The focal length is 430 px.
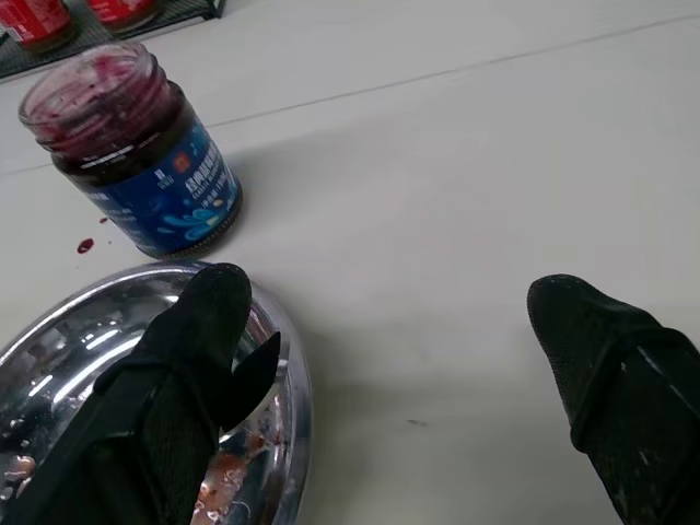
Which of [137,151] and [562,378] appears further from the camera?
[137,151]

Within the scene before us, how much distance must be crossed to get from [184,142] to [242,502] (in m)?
0.134

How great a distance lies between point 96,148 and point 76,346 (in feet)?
0.264

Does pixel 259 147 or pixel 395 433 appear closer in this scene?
pixel 395 433

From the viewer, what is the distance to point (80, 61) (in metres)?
0.174

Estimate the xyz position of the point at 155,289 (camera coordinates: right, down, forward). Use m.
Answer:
(-0.078, 0.010, 0.176)

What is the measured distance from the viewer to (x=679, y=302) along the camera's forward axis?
135mm

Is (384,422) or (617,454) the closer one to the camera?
(617,454)

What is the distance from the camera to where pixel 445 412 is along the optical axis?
12.9 cm

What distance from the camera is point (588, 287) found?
3.48 inches

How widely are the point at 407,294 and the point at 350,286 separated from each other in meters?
0.023

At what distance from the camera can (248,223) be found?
0.686 ft

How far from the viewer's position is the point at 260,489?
0.410ft

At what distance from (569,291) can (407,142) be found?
0.145 m

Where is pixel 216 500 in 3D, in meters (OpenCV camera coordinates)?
(-0.039, 0.072, 0.130)

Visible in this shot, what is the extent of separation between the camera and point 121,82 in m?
0.156

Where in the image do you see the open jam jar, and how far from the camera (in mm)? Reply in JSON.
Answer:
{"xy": [137, 148], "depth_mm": 163}

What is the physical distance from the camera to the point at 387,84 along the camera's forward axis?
0.824 feet
